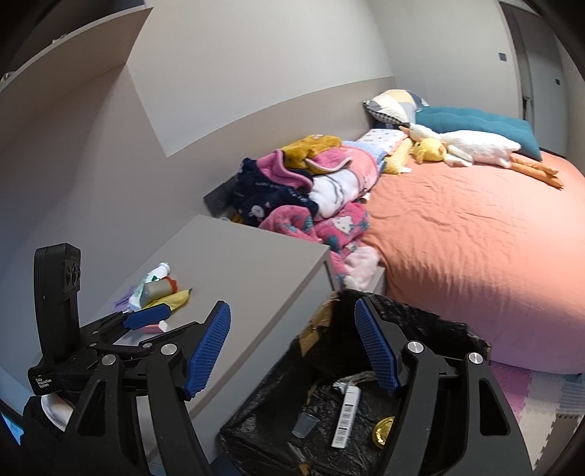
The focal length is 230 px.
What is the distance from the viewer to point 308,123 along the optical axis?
0.996m

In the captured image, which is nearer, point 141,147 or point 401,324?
point 401,324

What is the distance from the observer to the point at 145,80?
415 millimetres

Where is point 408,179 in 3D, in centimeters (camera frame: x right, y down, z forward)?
(57.8, -33.9, 98.6)

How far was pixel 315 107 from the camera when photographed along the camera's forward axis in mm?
1008

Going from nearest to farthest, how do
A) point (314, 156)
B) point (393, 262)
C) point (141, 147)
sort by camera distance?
point (141, 147) → point (393, 262) → point (314, 156)

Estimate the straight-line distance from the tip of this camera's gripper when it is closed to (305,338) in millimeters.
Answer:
297

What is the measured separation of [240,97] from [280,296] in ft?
2.436

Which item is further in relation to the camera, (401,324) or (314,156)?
(314,156)

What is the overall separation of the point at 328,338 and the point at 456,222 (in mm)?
668

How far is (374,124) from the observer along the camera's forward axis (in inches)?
60.33

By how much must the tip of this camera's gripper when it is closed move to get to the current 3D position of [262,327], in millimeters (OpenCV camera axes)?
(-45, 78, 175)

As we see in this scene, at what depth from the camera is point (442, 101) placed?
166.5 cm

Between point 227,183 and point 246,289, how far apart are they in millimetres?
502

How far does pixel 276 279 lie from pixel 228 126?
2.020 ft

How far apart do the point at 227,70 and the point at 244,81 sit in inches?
3.32

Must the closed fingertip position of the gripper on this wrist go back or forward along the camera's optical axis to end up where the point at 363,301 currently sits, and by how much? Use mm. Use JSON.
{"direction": "back", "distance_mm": 20}

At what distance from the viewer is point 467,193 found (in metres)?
0.772

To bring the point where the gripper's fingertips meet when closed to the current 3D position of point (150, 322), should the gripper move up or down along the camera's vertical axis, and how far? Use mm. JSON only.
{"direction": "down", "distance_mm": 47}

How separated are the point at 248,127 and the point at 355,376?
2.850 feet

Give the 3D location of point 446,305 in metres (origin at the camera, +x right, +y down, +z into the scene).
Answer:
(0.507, 0.192, 0.597)

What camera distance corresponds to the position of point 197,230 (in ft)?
2.001

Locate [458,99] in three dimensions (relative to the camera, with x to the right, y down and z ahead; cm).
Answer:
(178.4, -158.9, 152.6)

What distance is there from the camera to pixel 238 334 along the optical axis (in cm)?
30.6

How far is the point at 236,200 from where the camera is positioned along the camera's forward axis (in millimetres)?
731

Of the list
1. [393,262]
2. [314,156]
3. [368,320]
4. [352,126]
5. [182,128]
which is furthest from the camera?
[352,126]

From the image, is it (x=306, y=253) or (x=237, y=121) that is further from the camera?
(x=237, y=121)
